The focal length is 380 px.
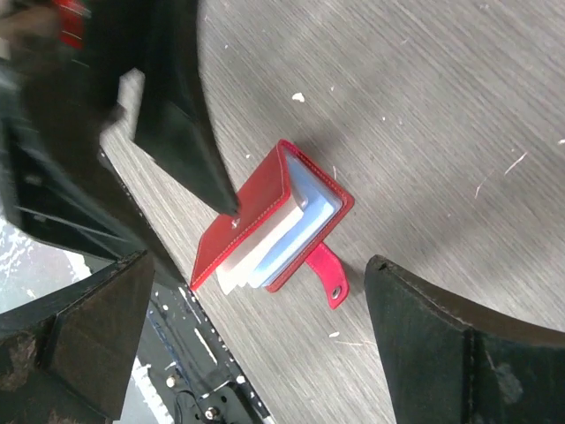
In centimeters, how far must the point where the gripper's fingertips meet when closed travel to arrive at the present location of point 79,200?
7.9

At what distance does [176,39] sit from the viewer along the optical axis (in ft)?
0.535

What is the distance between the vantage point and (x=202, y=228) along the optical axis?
345 mm

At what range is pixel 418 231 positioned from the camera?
263 millimetres

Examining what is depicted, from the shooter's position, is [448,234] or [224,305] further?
[224,305]

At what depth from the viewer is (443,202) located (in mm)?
256

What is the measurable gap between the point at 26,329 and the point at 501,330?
94mm

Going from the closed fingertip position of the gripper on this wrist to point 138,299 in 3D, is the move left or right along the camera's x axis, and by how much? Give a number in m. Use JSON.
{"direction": "left", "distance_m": 0.041}

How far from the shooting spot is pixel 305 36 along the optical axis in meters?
0.290

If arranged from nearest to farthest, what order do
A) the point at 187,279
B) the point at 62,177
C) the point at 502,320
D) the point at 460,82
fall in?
1. the point at 502,320
2. the point at 62,177
3. the point at 460,82
4. the point at 187,279

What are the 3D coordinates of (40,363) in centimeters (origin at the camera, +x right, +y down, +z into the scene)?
(-4.9, 3.0, 7.4)

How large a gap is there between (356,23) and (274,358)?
0.879 ft

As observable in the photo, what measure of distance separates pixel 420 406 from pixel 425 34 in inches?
9.23

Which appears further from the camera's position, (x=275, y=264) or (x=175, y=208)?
(x=175, y=208)

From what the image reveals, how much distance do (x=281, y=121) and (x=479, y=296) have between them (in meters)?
0.187

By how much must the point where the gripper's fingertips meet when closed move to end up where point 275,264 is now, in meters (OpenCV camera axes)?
(0.005, 0.019, 0.134)

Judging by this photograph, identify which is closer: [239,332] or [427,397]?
[427,397]

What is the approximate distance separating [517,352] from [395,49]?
24.4 cm

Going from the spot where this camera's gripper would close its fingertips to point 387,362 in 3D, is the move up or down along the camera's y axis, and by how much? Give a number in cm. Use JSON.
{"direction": "down", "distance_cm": 2.9}

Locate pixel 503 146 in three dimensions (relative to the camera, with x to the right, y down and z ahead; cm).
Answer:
(13.5, -4.0, 23.9)

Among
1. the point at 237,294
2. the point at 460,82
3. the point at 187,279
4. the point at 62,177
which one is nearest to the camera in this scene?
the point at 62,177

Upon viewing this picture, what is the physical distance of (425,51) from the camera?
0.836 ft

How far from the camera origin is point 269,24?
0.303 meters

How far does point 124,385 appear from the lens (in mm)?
119

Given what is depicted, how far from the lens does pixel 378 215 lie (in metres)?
0.275

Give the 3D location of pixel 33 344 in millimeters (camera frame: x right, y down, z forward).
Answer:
(-49, 26, 72)

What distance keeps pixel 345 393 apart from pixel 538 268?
161 millimetres
